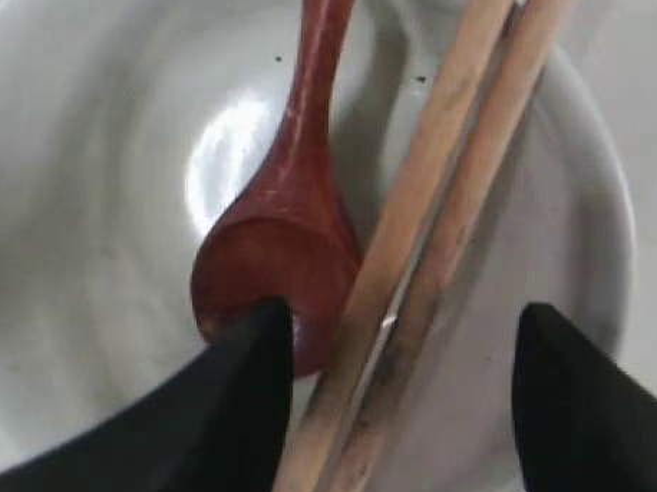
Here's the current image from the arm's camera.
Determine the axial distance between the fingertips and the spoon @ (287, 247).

3.6 cm.

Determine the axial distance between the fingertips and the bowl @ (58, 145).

4.0 cm.

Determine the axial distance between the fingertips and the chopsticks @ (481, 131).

1.8 cm.

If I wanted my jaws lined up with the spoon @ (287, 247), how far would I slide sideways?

Left by 2.2 cm.

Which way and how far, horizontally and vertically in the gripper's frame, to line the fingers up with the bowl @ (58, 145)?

Left by 6.9 cm and up by 2.8 cm.

